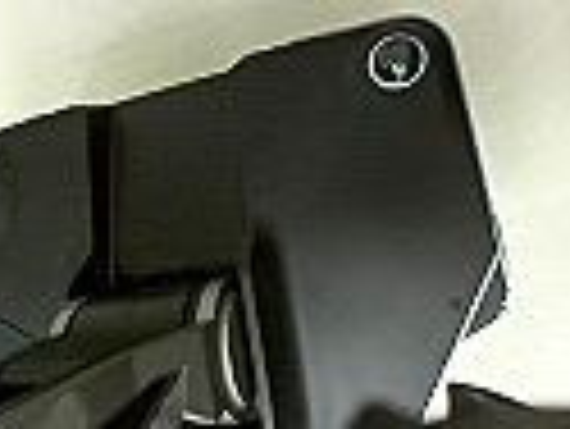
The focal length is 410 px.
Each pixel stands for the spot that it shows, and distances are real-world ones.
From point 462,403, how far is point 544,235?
615 mm

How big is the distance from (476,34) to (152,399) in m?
0.707

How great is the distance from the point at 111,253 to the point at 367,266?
30.2 cm

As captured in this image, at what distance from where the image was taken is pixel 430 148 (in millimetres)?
399

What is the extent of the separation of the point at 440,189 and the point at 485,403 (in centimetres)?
31.7

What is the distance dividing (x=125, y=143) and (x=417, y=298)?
15.47 inches

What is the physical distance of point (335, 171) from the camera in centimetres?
41.2

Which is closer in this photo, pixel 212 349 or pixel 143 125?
pixel 212 349

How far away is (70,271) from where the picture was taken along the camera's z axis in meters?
0.471

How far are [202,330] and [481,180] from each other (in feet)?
0.920

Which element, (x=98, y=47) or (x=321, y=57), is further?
(x=98, y=47)

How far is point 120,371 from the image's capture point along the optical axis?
0.828 feet

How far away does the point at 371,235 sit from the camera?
40.0 centimetres

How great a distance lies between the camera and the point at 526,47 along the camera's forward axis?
635 millimetres

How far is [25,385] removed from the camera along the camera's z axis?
254 mm

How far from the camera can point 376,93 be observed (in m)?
0.410

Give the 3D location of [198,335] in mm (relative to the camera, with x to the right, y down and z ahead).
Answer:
(-68, 96, 322)

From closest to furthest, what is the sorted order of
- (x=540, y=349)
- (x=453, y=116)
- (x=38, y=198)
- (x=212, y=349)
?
(x=212, y=349) → (x=453, y=116) → (x=38, y=198) → (x=540, y=349)

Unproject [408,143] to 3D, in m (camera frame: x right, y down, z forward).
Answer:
(0.117, -0.068, 0.403)

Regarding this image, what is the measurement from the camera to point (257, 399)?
0.369 metres

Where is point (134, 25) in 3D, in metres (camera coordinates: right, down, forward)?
(-0.290, -0.366, 0.780)

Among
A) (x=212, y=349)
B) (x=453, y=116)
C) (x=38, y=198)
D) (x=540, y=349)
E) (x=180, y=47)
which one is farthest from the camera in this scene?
(x=180, y=47)

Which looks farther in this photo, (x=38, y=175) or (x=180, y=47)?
(x=180, y=47)
